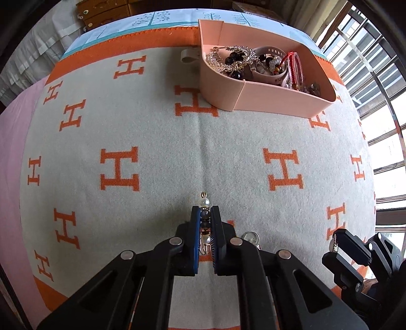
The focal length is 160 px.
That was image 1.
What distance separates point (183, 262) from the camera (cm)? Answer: From the lens, point (183, 262) is about 7.0 centimetres away.
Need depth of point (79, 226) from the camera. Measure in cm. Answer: Point (79, 226) is at a depth of 12.3 centimetres.
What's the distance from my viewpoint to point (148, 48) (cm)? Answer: Measured from the camera, point (148, 48) is 17.0 centimetres away.
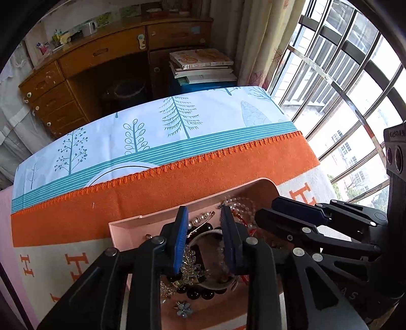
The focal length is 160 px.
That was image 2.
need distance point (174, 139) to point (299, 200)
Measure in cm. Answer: A straight line from point (174, 139) to point (299, 200) would be 21.1 centimetres long.
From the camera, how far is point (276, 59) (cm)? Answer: From where the picture was taken, point (276, 59) is about 37.4 centimetres away.
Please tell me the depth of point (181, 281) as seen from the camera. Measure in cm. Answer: Point (181, 281) lies at roughly 12.7 centimetres from the camera.
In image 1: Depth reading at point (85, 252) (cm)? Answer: The distance from the camera to point (85, 252) is 11.8 centimetres.
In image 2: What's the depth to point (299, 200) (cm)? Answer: The estimated depth of point (299, 200) from the camera is 20.1 centimetres.
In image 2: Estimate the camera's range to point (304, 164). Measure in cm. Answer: Point (304, 164) sits 22.9 centimetres from the camera.
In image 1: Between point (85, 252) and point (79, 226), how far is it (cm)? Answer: A string stretched from point (79, 226) to point (85, 252) would measure 3.1 centimetres.
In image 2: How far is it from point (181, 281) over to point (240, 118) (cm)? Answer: The actual distance between point (181, 281) and point (240, 118) is close to 25.9 centimetres.
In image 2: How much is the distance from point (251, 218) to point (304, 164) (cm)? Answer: The Euclidean distance from point (251, 218) to point (304, 164) measures 14.5 centimetres.
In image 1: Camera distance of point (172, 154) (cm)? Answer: The estimated depth of point (172, 154) from the camera is 14.3 centimetres.
